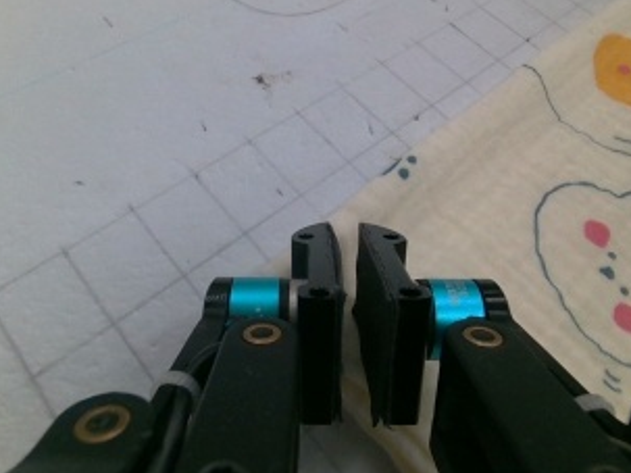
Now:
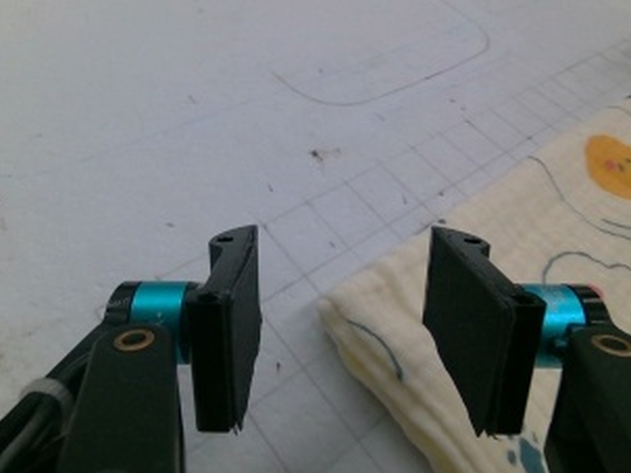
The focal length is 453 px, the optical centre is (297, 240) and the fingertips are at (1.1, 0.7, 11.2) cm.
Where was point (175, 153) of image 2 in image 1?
[86, 91]
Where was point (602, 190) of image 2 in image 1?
[614, 101]
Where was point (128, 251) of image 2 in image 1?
[27, 219]
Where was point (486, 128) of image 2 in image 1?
[474, 31]
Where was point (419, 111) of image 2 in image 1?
[391, 15]
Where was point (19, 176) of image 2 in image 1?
out of view
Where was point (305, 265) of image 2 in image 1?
[245, 220]
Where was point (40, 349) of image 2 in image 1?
out of view
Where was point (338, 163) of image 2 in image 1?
[289, 89]
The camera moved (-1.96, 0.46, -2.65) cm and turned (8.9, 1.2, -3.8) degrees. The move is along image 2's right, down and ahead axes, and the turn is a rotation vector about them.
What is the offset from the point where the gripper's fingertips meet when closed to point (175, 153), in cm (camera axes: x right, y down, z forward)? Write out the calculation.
In image 1: (86, 91)
Lens distortion: small
With the camera's turn undone = (86, 91) rotated by (-8.9, -1.2, 3.8) degrees = (91, 151)
Disparity in x = 91 - 175 = -84 px
Pixels from centre = 91 - 297 = -206 px
Depth = (focal length · move right - pixels from centre · move ahead) / disparity = (453 · (-1.96) - (-206) · (-2.65)) / (-84) = (-887.88 - 545.9) / (-84) = -1433.78 / (-84) = 17.1 cm
Right of the camera = (x - centre x) · depth / focal length = (175 - 297) · 17.1 / 453 = -4.6 cm
Down from the camera = (y - centre y) · depth / focal length = (153 - 240) · 17.1 / 453 = -3.3 cm
From the fingertips = (right, down, depth) - fingertips = (-4.6, -3.3, 17.1) - (1.1, 0.7, 11.2) = (-5.7, -4.0, 5.9) cm
Between the fingers? no
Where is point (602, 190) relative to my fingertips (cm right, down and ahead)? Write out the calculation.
In image 1: (614, 101)
Lens distortion: small
With the camera's turn undone = (614, 101) rotated by (-8.9, -1.2, 3.8) degrees = (597, 196)
Disparity in y = 196 - 190 = 6 px, too small to triangulate
Estimated depth ≈ 18.9 cm
Right of the camera ≈ 12.9 cm
Down from the camera ≈ -2.1 cm
From the fingertips = (right, down, depth) - fingertips = (12.9, -2.1, 18.9) - (1.1, 0.7, 11.2) = (11.8, -2.8, 7.7) cm
Between the fingers? no
